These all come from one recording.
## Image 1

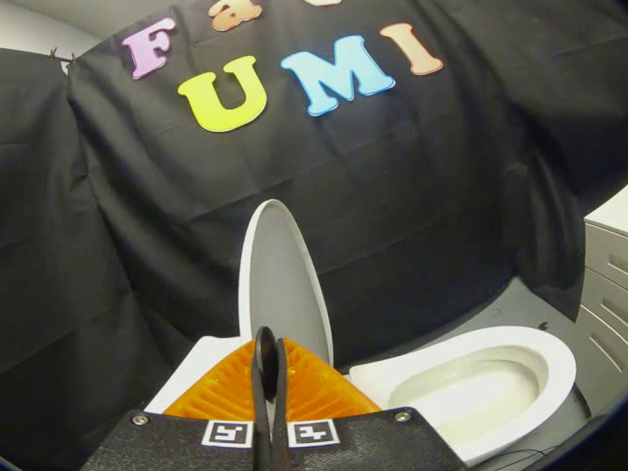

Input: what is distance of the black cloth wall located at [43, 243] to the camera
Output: 634 mm
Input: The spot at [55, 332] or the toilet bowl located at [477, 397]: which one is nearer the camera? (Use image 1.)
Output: the toilet bowl located at [477, 397]
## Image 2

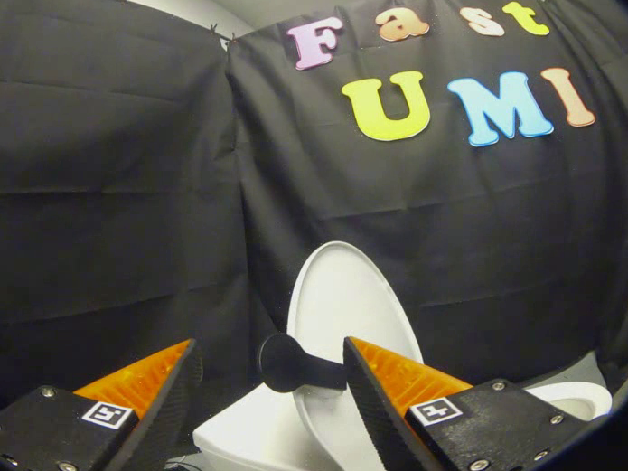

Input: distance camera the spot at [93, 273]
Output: 610 mm
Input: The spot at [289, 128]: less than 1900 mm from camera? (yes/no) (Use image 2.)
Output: yes
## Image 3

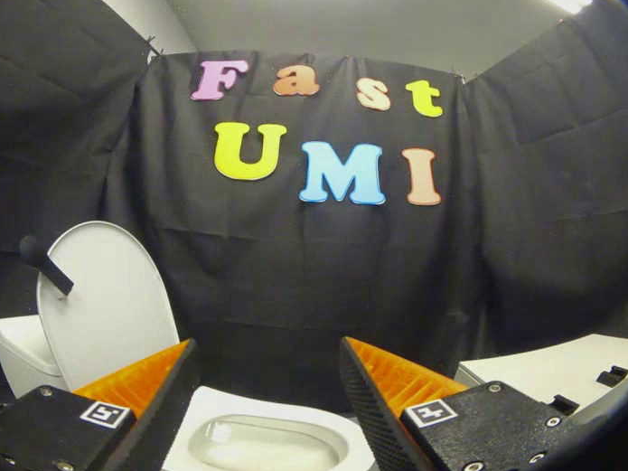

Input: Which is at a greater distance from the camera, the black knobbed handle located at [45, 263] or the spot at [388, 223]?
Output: the spot at [388, 223]
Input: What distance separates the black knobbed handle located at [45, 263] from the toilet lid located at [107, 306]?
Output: 160 mm
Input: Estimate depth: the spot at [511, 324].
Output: 931 mm
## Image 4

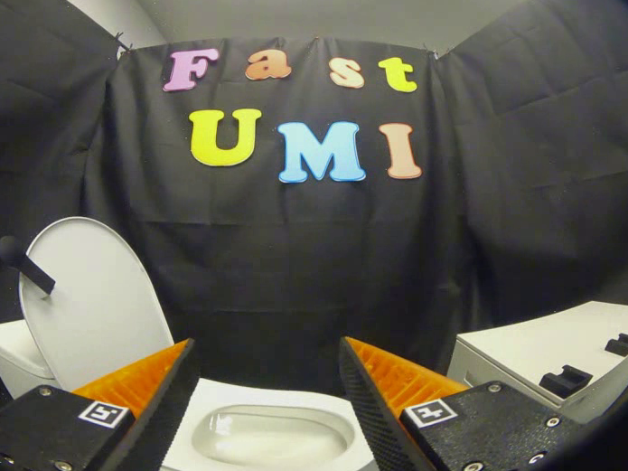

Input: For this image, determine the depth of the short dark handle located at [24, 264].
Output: 232 mm
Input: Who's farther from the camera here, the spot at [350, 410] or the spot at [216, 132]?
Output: the spot at [216, 132]
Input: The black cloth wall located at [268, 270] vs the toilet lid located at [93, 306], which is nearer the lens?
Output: the toilet lid
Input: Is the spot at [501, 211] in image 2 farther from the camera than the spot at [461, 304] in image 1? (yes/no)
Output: no
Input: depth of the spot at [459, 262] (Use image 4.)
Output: 1165 mm
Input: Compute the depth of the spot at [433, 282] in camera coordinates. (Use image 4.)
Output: 1220 mm
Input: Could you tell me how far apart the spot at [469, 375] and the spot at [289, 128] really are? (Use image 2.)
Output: 1311 mm
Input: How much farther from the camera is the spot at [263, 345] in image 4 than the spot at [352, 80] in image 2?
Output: 169 mm
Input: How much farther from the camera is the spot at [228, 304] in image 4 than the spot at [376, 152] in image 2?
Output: 145 mm
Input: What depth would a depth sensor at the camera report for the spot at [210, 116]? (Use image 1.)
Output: 905 mm
